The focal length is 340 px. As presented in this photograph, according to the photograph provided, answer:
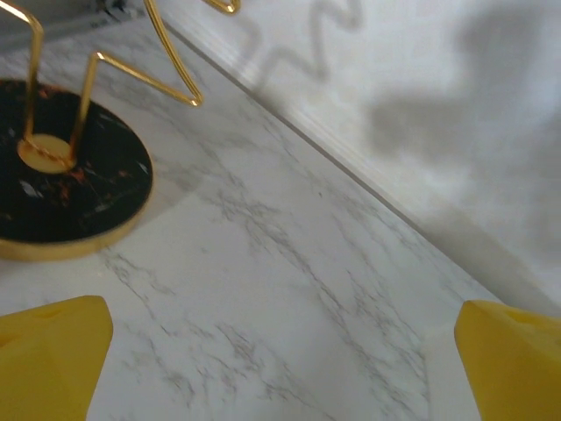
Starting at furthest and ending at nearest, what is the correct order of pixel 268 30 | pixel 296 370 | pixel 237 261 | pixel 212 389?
pixel 268 30, pixel 237 261, pixel 296 370, pixel 212 389

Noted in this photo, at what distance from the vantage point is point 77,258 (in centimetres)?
23.9

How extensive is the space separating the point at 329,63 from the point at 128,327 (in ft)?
1.315

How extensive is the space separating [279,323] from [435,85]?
0.357 meters

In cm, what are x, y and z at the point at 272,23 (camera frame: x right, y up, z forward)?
(-1.0, 24.8, 45.5)

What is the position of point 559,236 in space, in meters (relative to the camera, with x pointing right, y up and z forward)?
(0.429, -0.042, 0.520)

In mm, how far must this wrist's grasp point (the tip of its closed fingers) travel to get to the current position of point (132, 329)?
179

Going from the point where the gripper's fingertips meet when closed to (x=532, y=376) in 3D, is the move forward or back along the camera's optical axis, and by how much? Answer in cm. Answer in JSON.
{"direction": "back", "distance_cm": 2.4}

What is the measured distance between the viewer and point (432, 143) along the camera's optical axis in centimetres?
48.8

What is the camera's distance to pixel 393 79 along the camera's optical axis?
0.452 meters

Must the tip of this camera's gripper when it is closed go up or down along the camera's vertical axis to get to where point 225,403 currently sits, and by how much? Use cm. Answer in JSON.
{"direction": "down", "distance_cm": 10.8}

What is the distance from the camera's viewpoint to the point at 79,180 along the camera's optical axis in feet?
0.819

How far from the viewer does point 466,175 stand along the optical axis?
503 mm

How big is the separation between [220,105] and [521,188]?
440mm

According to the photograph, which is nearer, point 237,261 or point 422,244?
point 237,261

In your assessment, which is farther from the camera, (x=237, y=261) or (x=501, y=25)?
(x=501, y=25)

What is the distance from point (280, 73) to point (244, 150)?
5.93 inches

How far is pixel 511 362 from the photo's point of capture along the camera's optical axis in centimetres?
7.7

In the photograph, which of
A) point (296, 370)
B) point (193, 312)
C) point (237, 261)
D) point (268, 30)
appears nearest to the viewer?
point (193, 312)

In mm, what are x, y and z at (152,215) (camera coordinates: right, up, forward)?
(-109, -5, 293)

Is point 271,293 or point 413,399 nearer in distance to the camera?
point 271,293

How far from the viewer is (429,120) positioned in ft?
1.540

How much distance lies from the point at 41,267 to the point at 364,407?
28.4cm

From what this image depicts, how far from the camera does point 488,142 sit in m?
0.464

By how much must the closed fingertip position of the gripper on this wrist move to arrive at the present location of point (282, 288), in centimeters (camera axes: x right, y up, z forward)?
(0.2, -4.6, 23.6)

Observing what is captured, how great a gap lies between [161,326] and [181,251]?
0.217ft

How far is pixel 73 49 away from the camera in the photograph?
0.352 m
